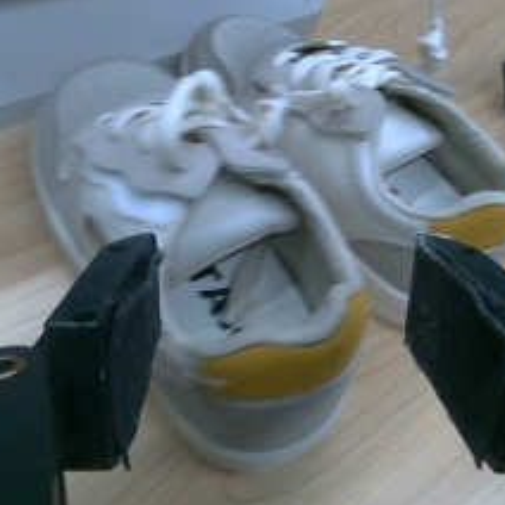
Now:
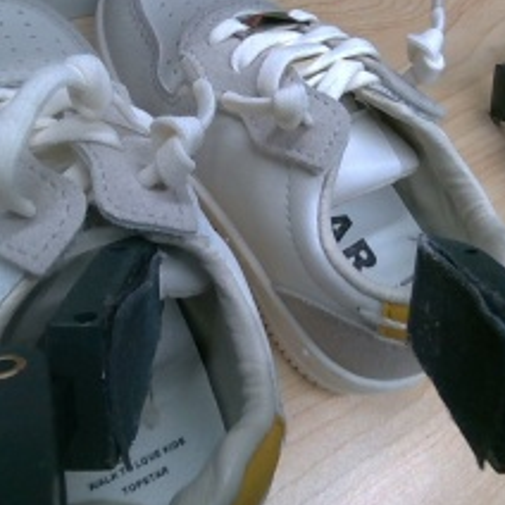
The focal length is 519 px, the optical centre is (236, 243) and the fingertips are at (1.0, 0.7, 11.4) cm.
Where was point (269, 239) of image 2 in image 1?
[336, 195]
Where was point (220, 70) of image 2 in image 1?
[285, 85]
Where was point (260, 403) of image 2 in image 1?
[349, 279]
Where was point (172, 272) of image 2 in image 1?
[271, 210]
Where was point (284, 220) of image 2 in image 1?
[345, 178]
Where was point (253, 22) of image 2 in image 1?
[302, 51]
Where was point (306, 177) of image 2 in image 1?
[357, 143]
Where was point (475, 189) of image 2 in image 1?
[489, 144]
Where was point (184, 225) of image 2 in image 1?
[281, 167]
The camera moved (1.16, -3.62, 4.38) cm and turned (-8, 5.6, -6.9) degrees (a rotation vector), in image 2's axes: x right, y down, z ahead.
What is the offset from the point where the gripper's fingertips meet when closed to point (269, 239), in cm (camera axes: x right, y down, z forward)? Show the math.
Same point in image 1: (336, 195)
Lens distortion: small
Without the rotation = (336, 195) rotated by (8, -5.6, 6.9) degrees = (295, 131)
Shift in y = 131 − 239 = -108 px
Pixels from centre = 131 − 243 = -112 px
Depth = (focal length × move down − pixels from centre × move ahead) / shift = (519 × (-3.62) − (-112) × 4.38) / (-108) = (-1878.78 − (-490.56)) / (-108) = -1388.22 / (-108) = 12.9 cm
Right of the camera = (x − centre x) × depth / focal length = (269 − 236) × 12.9 / 519 = 0.8 cm
Down from the camera = (y − centre y) × depth / focal length = (239 − 243) × 12.9 / 519 = -0.1 cm
Offset = (right, down, depth) − fingertips = (0.8, -0.1, 12.9) − (1.0, 0.7, 11.4) = (-0.2, -0.8, 1.5) cm
Between the fingers? no
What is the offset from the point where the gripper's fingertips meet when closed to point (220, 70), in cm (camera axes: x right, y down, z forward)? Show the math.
Same point in image 1: (285, 85)
Lens distortion: small
Without the rotation = (285, 85) rotated by (8, -5.6, 6.9) degrees = (259, 8)
Shift in y = 8 − 70 = -62 px
Pixels from centre = 8 − 243 = -235 px
Depth = (focal length × move down − pixels from centre × move ahead) / shift = (519 × (-3.62) − (-235) × 4.38) / (-62) = (-1878.78 − (-1029.3)) / (-62) = -849.48 / (-62) = 13.7 cm
Right of the camera = (x − centre x) × depth / focal length = (220 − 236) × 13.7 / 519 = -0.4 cm
Down from the camera = (y − centre y) × depth / focal length = (70 − 243) × 13.7 / 519 = -4.6 cm
Offset = (right, down, depth) − fingertips = (-0.4, -4.6, 13.7) − (1.0, 0.7, 11.4) = (-1.4, -5.3, 2.3) cm
Between the fingers? no
